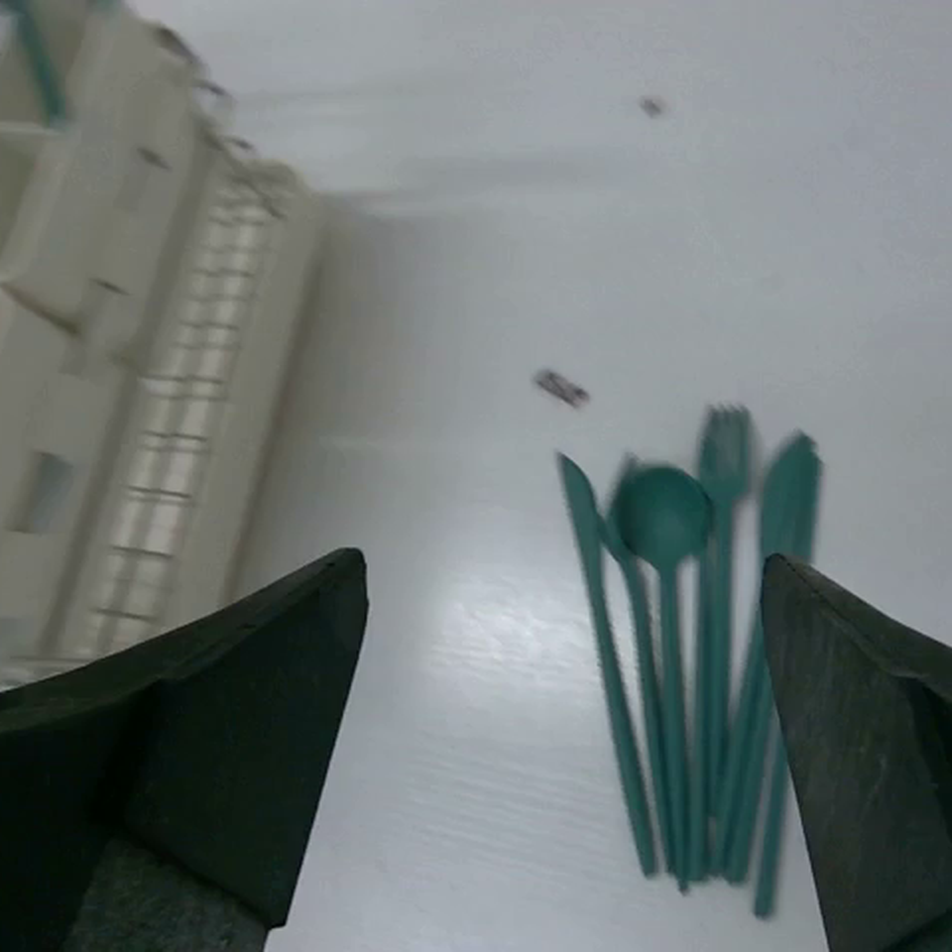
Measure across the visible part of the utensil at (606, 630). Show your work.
Physical size ≈ 18.2 cm
Edge pixels: (574, 464), (654, 873)
Apparent size = √((654 - 574)² + (873 - 464)²) = 417 px
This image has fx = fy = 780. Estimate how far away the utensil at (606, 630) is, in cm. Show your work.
Distance from the camera = focal length · physical size / apparent size = 780 · 18.2 / 417 = 34.0 cm
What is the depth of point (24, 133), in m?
0.289
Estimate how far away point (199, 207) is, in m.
0.349
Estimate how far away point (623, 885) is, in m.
0.321
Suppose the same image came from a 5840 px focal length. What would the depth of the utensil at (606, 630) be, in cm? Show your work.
Distance from the camera = focal length · physical size / apparent size = 5840 · 18.2 / 417 = 254.9 cm
